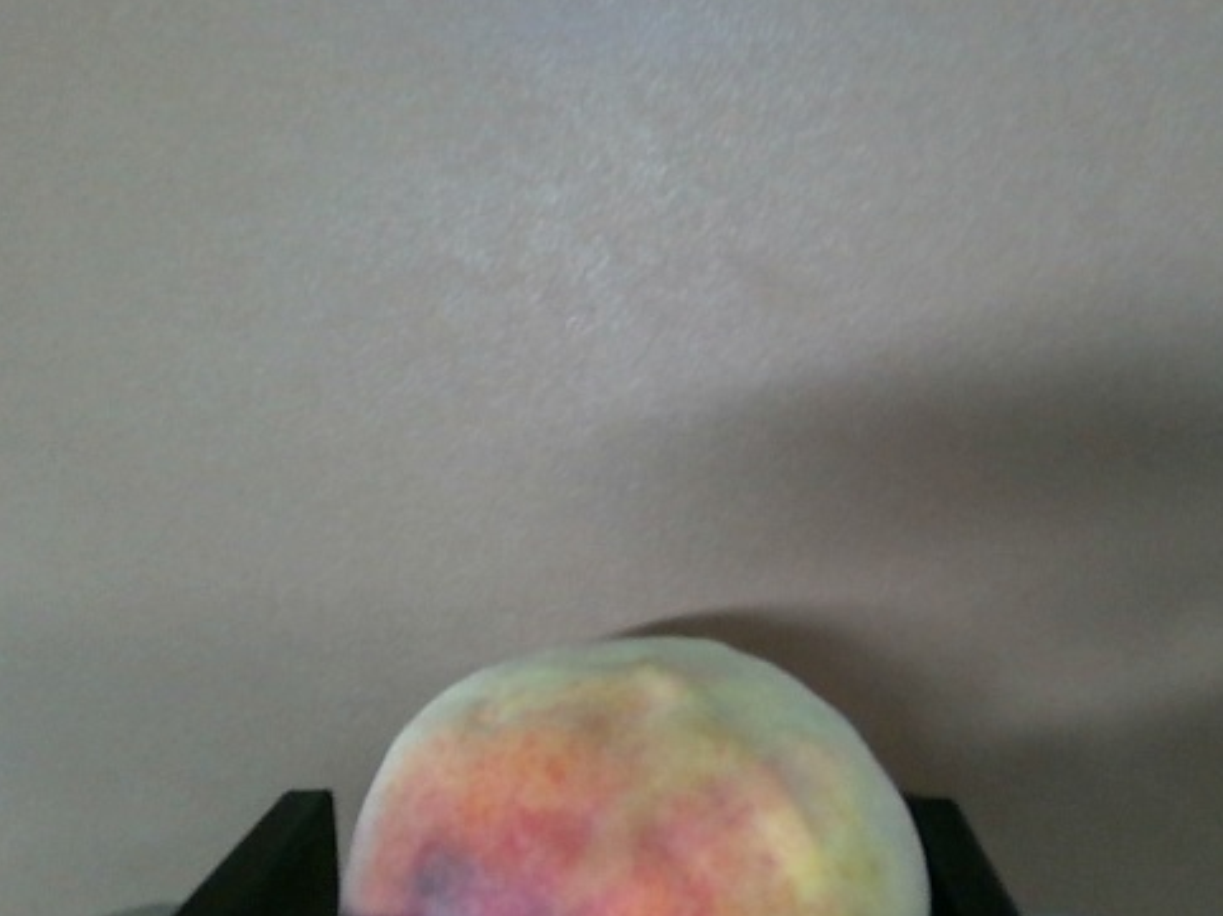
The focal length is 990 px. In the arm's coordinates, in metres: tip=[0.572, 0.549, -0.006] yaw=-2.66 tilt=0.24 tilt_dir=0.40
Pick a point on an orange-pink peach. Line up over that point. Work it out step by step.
Orange-pink peach: pixel (638, 853)
Spot straight below the gripper: (629, 820)
Offset right in the picture ≈ 0.017 m
Offset up in the picture ≈ 0.022 m, after correcting for the viewing angle (in raw pixels, the point is below the landing spot)
Picture right, in the arm's axes = (cos(yaw), sin(yaw)) = (cos(-2.66), sin(-2.66)) = (-0.886, -0.463)
Picture up, in the arm's axes = (-sin(yaw), cos(yaw)) = (0.463, -0.886)
Move = offset right × picture right + offset up × picture up = 0.017 × (-0.886, -0.463) + 0.022 × (0.463, -0.886) = (-0.005, -0.027) m
Target = tip + move = (0.572, 0.549) + (-0.005, -0.027) = (0.567, 0.522) m
Length of the move = √((-0.005)² + (-0.027)²) = 0.027 m
Lined up already (within 0.02 m)? 0.027 ≥ 0.02, so no
